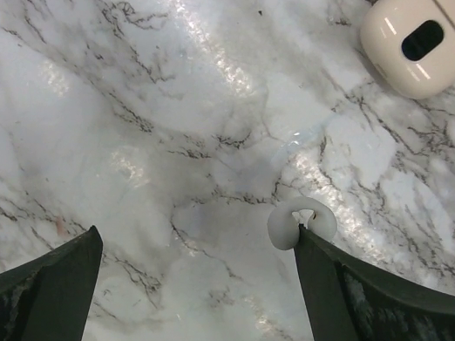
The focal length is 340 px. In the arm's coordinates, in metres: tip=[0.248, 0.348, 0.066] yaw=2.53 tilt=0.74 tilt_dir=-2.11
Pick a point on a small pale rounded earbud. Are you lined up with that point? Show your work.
Small pale rounded earbud: pixel (282, 226)
Spot straight below the gripper: (205, 215)
Error right in the picture ~ 0.039 m
Error up in the picture ~ 0.004 m
Picture right, in the arm's axes = (cos(yaw), sin(yaw)) = (cos(2.53), sin(2.53)) = (-0.819, 0.574)
Picture up, in the arm's axes = (-sin(yaw), cos(yaw)) = (-0.574, -0.819)
Move = error right * picture right + error up * picture up = 0.039 * (-0.819, 0.574) + 0.004 * (-0.574, -0.819) = (-0.034, 0.019) m
Goal = tip + move = (0.248, 0.348) + (-0.034, 0.019) = (0.214, 0.367) m
Distance to move = sqrt((-0.034)**2 + 0.019**2) = 0.039 m
Lined up (within 0.02 m)? 0.039 >= 0.02, so no
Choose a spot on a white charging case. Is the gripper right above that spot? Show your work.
White charging case: pixel (422, 34)
Spot straight below the gripper: (205, 215)
Error right in the picture ~ 0.102 m
Error up in the picture ~ 0.089 m
Picture right, in the arm's axes = (cos(yaw), sin(yaw)) = (cos(2.53), sin(2.53)) = (-0.819, 0.574)
Picture up, in the arm's axes = (-sin(yaw), cos(yaw)) = (-0.574, -0.819)
Move = error right * picture right + error up * picture up = 0.102 * (-0.819, 0.574) + 0.089 * (-0.574, -0.819) = (-0.135, -0.014) m
Goal = tip + move = (0.248, 0.348) + (-0.135, -0.014) = (0.113, 0.334) m
Distance to move = sqrt((-0.135)**2 + (-0.014)**2) = 0.136 m
Lined up (within 0.02 m)? 0.136 >= 0.02, so no
